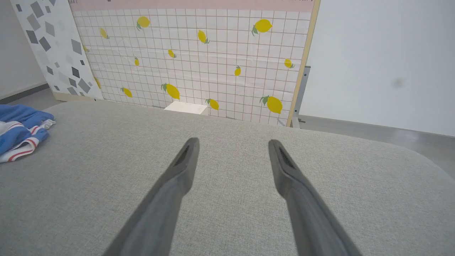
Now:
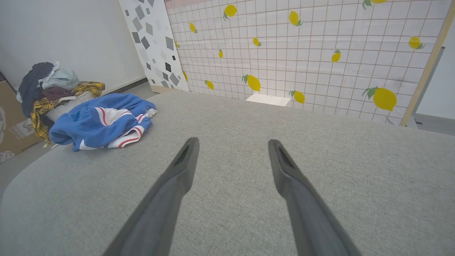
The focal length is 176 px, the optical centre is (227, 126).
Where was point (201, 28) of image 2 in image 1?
[113, 34]
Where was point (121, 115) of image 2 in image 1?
[10, 128]
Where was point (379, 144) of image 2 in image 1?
[246, 136]
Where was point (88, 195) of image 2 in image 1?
out of view
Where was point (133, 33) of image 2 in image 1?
[27, 32]
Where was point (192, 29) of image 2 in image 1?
[103, 34]
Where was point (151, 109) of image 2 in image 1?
[48, 120]
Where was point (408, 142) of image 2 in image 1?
[265, 133]
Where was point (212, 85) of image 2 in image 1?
[130, 93]
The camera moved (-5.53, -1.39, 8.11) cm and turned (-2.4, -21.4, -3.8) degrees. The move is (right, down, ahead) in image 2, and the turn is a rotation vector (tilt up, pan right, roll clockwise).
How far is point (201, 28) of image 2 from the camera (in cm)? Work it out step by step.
Same point in image 1: (113, 34)
Lens distortion: small
With the camera's turn undone = (113, 34) rotated by (2.4, 21.4, 3.8) degrees = (195, 34)
Parallax in x = 195 - 201 = -6 px, too small to triangulate
Depth ~ 98.7 cm
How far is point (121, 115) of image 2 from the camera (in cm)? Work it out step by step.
Same point in image 1: (10, 128)
Lens distortion: too large to triangulate
Depth ~ 37.0 cm
